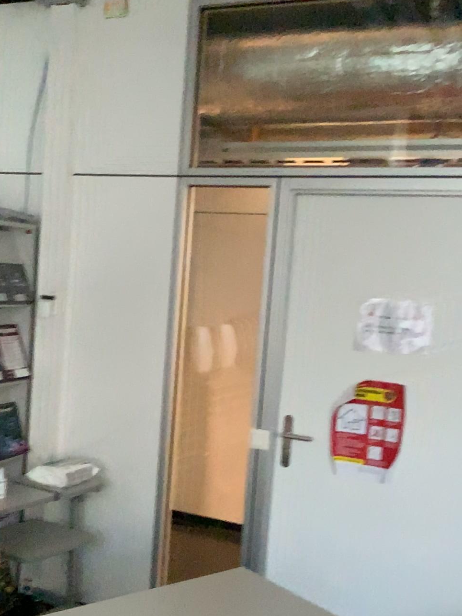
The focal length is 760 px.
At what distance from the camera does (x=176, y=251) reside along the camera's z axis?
3483 mm

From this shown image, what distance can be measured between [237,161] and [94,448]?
1.59 meters

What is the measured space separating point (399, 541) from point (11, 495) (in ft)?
5.34

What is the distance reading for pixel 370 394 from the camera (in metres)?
3.17

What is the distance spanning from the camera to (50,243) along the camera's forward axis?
366 centimetres

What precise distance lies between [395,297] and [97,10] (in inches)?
75.6

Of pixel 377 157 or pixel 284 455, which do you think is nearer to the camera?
pixel 284 455

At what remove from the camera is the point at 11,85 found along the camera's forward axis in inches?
149

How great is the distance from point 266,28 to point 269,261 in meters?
1.08

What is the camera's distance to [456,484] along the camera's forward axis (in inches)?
120

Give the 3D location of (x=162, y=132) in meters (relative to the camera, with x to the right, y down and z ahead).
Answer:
(-0.31, -0.79, 3.47)

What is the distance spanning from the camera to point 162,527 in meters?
3.55

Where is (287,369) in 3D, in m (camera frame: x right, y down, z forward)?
(0.25, 0.27, 3.30)

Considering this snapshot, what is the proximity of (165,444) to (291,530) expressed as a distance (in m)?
0.70

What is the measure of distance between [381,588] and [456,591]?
30 cm

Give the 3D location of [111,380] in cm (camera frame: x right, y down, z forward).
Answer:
(-56, 34, 359)

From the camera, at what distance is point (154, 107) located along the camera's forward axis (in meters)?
3.49

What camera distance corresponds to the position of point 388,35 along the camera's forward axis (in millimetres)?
3335

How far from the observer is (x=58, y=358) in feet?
12.0
